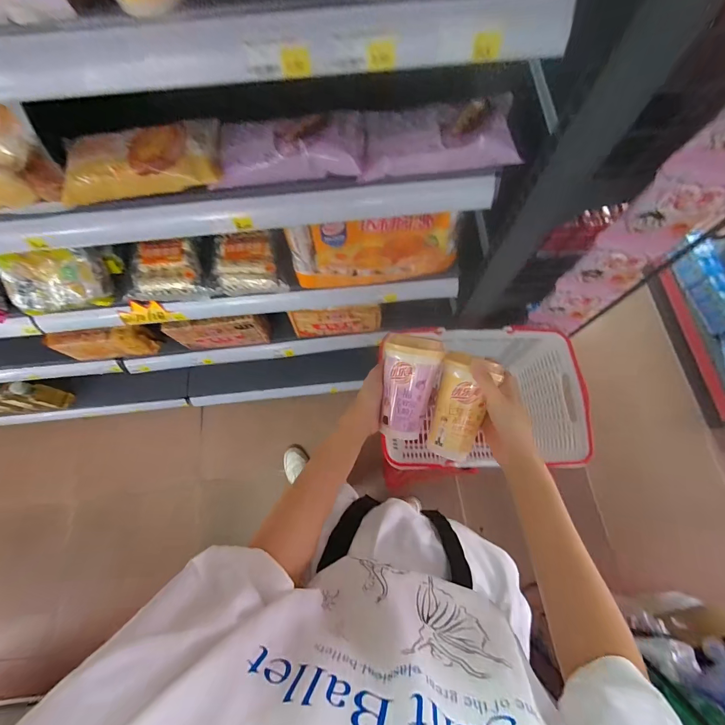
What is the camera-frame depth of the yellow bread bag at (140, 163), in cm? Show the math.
Opposite edges: (65, 173), (217, 152)
Actual size across the view ≈ 19.9 cm
Size in pixels = √((217 - 65)² + (173 - 152)²) = 153 px
Focal length ≈ 350 px
Depth = focal length · actual size / size in pixels = 350 · 19.9 / 153 = 45.5 cm
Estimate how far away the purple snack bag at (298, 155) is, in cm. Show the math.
Opposite edges: (219, 157), (364, 143)
Actual size across the view ≈ 19.0 cm
Size in pixels = √((364 - 219)² + (157 - 143)²) = 146 px
Depth = focal length · actual size / size in pixels = 350 · 19.0 / 146 = 45.5 cm
